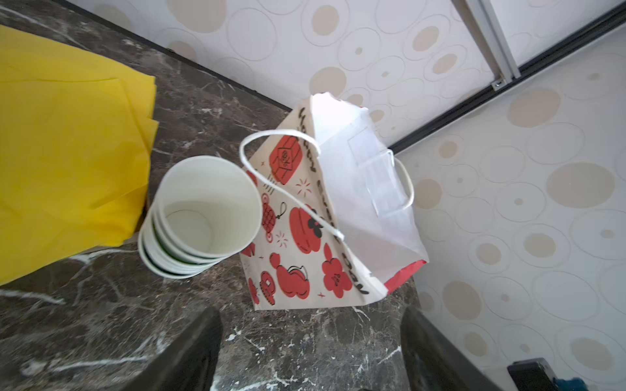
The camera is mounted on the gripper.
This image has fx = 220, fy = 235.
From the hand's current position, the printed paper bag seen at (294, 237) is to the left.
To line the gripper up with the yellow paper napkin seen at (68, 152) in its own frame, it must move 1.6 cm up.
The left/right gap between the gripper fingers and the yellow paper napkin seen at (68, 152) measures 27.9 cm to the left.
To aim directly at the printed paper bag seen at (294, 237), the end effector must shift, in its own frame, down.
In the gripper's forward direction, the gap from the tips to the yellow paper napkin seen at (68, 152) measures 18.4 cm.
